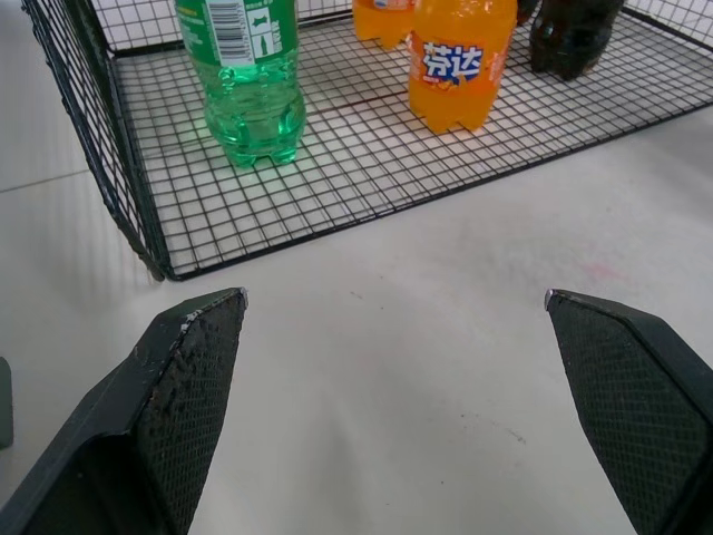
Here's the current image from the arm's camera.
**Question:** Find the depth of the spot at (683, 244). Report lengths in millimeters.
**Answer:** 238 millimeters

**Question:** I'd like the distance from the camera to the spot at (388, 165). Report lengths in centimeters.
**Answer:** 27.9 centimeters

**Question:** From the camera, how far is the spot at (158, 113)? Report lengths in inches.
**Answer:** 12.3 inches

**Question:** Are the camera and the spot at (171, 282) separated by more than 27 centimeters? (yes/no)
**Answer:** no

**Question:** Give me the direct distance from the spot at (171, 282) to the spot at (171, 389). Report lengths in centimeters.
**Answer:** 16.3 centimeters

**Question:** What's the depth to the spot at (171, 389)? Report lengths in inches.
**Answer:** 2.6 inches

